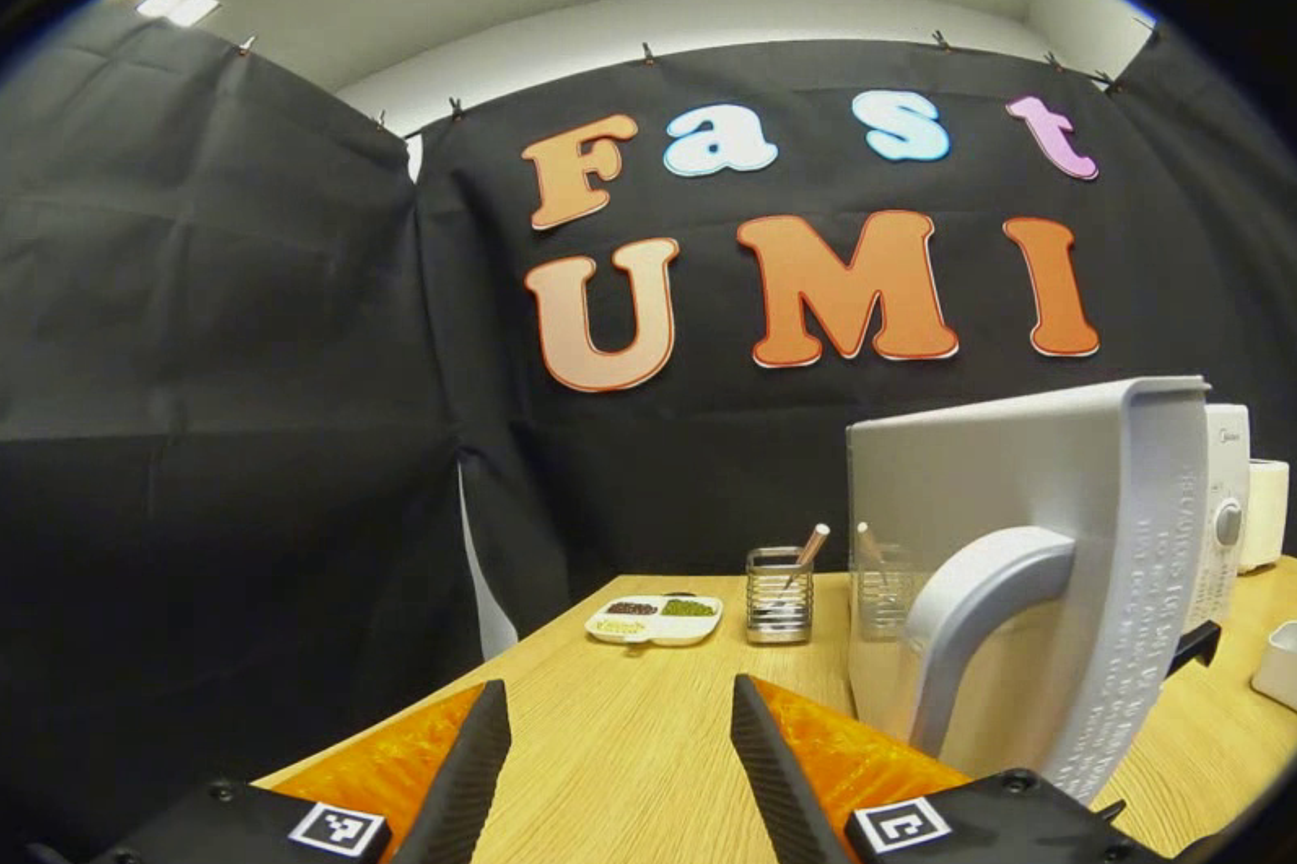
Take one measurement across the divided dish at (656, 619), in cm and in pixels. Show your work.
True size ≈ 16.8 cm
Edge pixels: (588, 620), (720, 620)
Size in pixels = 720 - 588 = 132 px
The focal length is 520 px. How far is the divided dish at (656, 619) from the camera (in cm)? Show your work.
Depth = focal length · true size / size in pixels = 520 · 16.8 / 132 = 66.2 cm
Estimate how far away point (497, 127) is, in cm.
105.4
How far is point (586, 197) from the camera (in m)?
0.96
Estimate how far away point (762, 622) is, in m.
0.57
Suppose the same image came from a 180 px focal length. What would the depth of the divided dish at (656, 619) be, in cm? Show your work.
Depth = focal length · true size / size in pixels = 180 · 16.8 / 132 = 22.9 cm
